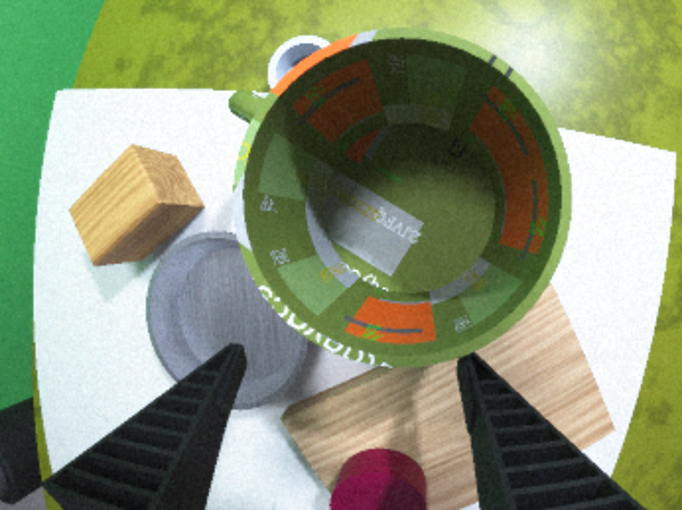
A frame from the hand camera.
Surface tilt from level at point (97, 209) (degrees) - 0 deg
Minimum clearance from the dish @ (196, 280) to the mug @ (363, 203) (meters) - 0.018 m
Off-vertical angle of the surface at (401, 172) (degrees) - 90 deg
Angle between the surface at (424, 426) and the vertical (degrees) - 90 deg
